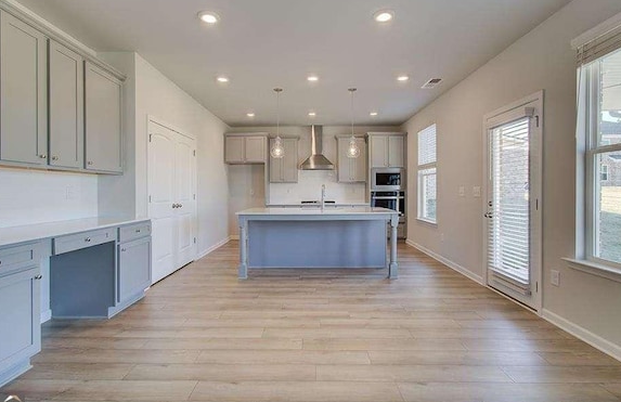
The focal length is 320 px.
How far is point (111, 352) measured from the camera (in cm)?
227

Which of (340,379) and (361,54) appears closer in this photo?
(340,379)

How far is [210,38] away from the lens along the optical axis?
9.94 feet

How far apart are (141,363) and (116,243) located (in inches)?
46.5

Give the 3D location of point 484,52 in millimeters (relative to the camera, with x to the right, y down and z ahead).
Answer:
(1897, -1621, 3444)

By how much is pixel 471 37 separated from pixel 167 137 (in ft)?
12.2

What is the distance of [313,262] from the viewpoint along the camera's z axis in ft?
15.3

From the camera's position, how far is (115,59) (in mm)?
3411

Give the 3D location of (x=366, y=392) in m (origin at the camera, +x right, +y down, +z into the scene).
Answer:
(0.32, 1.10, 1.86)

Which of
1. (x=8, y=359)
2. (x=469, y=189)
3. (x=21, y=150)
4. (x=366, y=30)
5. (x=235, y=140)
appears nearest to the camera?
(x=8, y=359)

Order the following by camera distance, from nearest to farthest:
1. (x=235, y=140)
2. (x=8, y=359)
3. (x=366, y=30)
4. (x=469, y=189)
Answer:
(x=8, y=359)
(x=366, y=30)
(x=469, y=189)
(x=235, y=140)

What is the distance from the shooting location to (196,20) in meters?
2.69

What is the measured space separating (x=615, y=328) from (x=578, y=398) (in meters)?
0.75

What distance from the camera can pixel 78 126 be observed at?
2.80m

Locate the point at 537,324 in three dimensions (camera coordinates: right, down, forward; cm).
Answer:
(193, 105, 278)

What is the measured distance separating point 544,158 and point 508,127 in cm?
65

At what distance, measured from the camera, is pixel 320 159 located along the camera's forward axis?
6234 mm

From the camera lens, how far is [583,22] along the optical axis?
2.42m

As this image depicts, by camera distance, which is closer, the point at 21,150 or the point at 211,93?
the point at 21,150

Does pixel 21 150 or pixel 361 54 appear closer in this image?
pixel 21 150

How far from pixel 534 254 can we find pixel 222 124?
19.4ft

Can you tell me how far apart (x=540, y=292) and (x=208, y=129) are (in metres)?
5.43

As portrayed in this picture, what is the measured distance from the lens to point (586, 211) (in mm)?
2488
